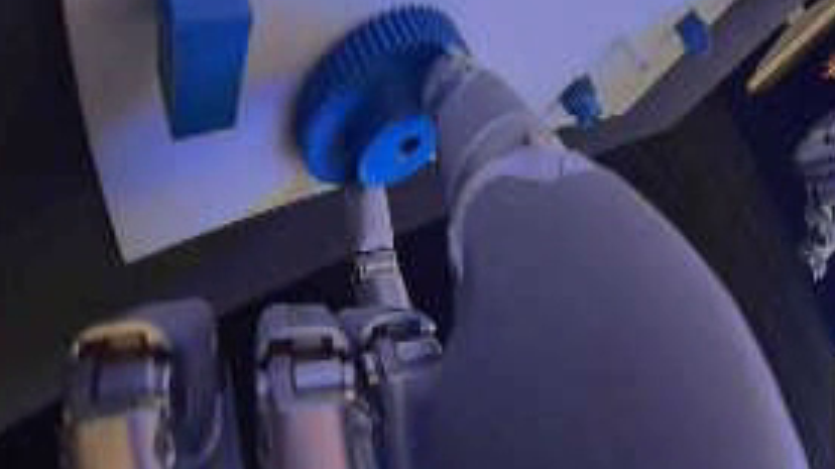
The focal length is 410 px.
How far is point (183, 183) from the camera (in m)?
0.103
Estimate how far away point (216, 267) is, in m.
0.164
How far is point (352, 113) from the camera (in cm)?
10.9
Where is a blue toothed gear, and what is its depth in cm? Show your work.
Location: (361, 116)
Edge pixels: (310, 75), (421, 106)
Size in the image = √((421 - 310)² + (106 - 75)²) = 115 px
Real size ≈ 3.2 cm
Depth = focal length · real size / size in the image = 410 · 3.2 / 115 = 11.4 cm
